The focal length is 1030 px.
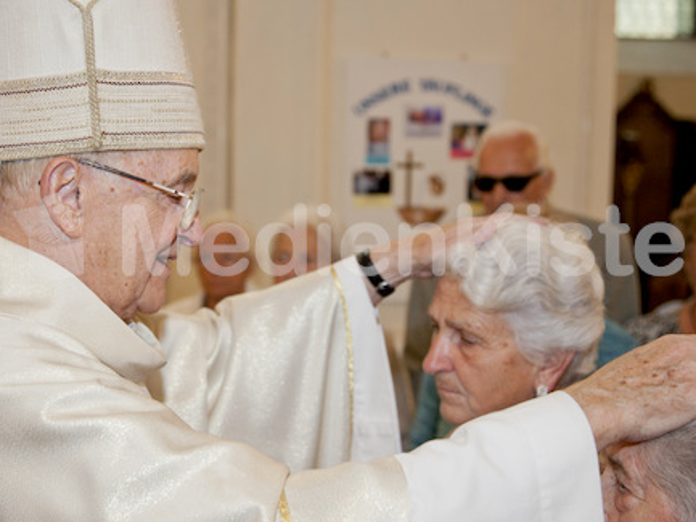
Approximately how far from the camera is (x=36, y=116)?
1.84m

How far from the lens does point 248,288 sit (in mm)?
5065

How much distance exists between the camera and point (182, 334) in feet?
8.47

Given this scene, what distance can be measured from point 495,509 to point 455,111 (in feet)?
14.9

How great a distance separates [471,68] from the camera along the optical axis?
19.3 ft

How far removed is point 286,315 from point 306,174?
10.7ft

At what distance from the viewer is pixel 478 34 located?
589cm

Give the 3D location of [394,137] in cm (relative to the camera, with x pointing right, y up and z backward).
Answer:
(27, 70, -588)

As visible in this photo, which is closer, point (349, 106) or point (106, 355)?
point (106, 355)

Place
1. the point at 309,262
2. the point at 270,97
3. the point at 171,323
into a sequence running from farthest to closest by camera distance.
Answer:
the point at 270,97, the point at 309,262, the point at 171,323

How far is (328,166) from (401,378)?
5.93 feet

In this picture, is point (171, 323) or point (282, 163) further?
point (282, 163)

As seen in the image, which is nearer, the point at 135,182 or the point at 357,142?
the point at 135,182

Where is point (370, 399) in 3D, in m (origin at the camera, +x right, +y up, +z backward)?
(0.06, -0.34, -2.59)

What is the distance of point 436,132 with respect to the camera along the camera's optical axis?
5907 millimetres

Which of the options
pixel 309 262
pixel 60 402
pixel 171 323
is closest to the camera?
pixel 60 402

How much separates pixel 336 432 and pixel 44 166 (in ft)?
3.56

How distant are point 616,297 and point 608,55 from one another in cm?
250

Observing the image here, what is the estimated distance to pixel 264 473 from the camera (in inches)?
63.4

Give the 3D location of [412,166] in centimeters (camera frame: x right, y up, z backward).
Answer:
(37, 54, -589)

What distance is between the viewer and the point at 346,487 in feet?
5.23

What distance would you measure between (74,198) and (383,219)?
4150 millimetres

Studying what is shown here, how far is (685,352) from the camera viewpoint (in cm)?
160
